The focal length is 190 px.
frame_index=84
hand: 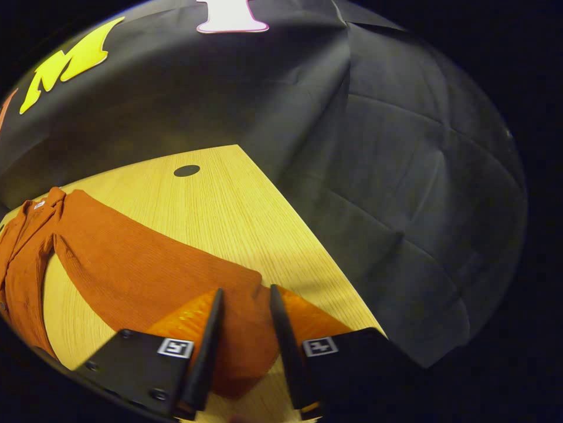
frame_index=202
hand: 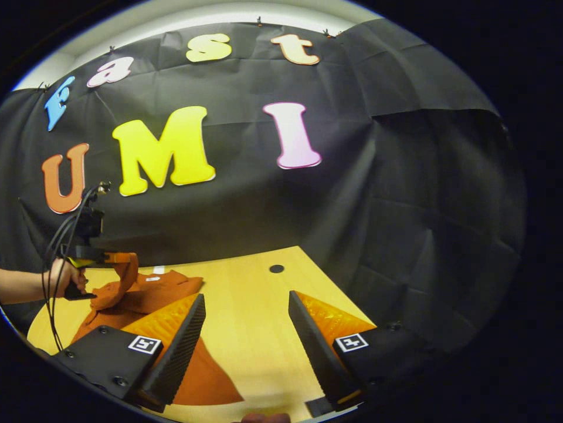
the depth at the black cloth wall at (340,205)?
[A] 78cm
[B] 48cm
A
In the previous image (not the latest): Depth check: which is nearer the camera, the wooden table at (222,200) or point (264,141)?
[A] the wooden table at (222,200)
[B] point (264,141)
A
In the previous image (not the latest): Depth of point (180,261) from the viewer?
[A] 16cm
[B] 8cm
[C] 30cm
A
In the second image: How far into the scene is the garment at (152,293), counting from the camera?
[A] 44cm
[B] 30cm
A
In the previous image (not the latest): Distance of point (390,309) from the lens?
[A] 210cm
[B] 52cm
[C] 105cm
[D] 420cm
B
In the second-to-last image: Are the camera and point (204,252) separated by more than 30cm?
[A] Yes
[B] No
B
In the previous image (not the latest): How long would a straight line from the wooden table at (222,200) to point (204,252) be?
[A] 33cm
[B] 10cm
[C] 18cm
B
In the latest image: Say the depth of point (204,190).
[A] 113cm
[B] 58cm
B
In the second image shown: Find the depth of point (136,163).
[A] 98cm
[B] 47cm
B
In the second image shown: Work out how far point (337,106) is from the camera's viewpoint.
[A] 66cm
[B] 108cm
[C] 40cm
A
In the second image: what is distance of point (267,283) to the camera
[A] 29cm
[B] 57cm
B
